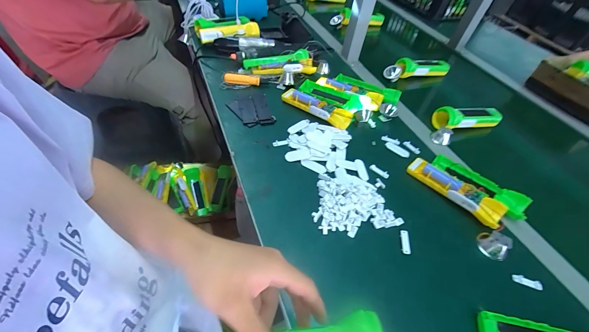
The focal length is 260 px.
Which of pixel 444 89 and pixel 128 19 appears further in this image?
pixel 444 89

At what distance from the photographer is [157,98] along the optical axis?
906 mm

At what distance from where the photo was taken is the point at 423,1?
1.219 metres

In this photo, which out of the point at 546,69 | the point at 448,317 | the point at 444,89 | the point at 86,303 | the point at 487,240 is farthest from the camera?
the point at 444,89

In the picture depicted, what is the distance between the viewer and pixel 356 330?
0.227m

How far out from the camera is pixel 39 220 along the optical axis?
0.190 metres

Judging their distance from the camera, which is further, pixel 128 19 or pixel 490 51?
pixel 490 51

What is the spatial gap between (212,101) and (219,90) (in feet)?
0.168

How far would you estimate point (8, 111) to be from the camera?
0.197 meters

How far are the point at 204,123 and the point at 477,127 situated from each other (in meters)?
0.856

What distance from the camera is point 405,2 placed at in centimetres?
131.6

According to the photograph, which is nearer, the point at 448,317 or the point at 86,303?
the point at 86,303

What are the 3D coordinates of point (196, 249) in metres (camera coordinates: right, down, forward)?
(-0.088, 0.075, 0.231)

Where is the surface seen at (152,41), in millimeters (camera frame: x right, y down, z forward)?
(-552, -484, 999)

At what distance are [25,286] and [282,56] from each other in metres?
0.628

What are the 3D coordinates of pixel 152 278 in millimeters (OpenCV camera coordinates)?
(-157, 124, 284)

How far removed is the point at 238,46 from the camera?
70.5 centimetres

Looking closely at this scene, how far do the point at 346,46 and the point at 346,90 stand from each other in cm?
30.0

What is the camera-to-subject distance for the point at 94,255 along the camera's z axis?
0.230 metres

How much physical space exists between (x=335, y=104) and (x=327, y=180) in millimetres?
211

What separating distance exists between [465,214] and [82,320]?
0.524 metres

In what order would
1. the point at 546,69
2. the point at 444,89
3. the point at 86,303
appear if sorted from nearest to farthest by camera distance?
the point at 86,303 → the point at 546,69 → the point at 444,89

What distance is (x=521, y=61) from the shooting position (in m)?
1.128
